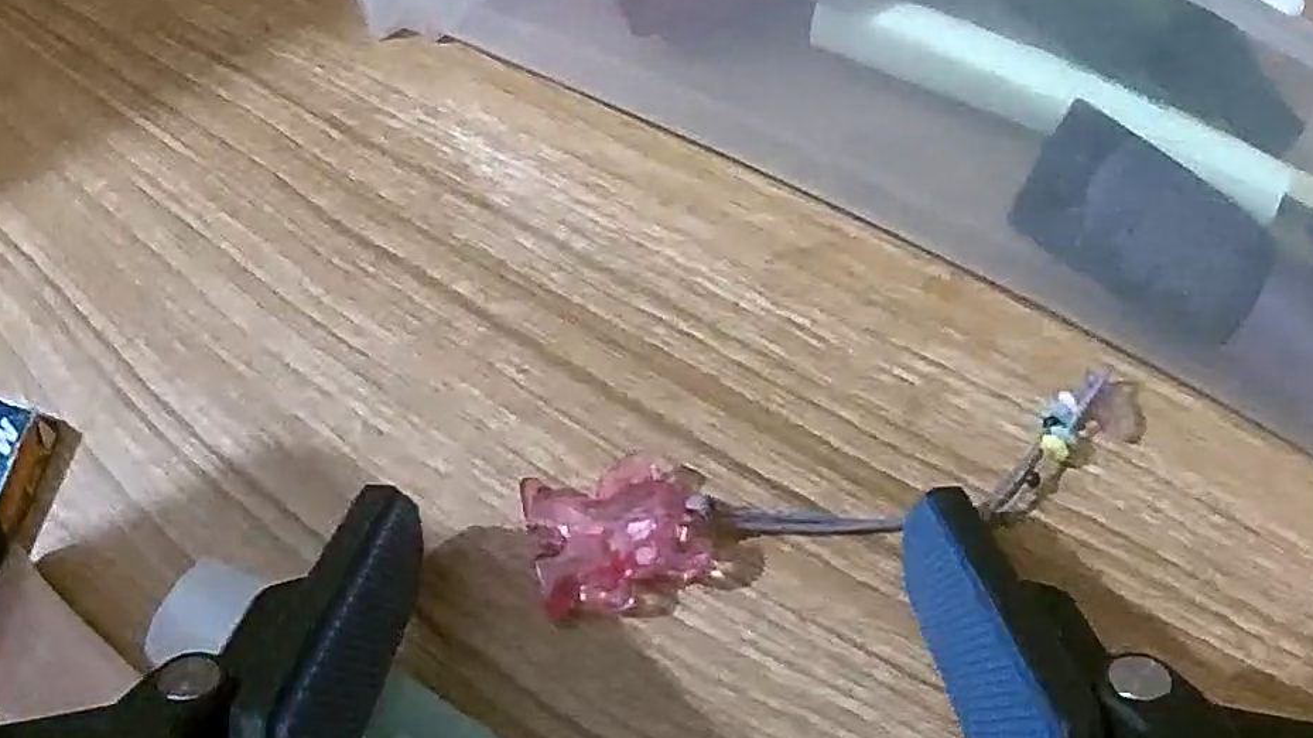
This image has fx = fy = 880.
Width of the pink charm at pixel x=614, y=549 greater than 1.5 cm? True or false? True
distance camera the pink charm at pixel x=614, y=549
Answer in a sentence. The distance between the lens and the pink charm at pixel x=614, y=549 is 0.121 m.
